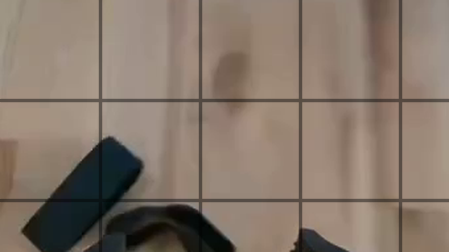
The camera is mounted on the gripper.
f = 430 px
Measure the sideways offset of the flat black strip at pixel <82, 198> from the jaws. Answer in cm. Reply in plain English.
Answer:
The lateral offset of the flat black strip at pixel <82, 198> from the gripper fingertips is 4.9 cm to the left.
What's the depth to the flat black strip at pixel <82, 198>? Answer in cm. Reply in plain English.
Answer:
The distance between the lens and the flat black strip at pixel <82, 198> is 17.8 cm.
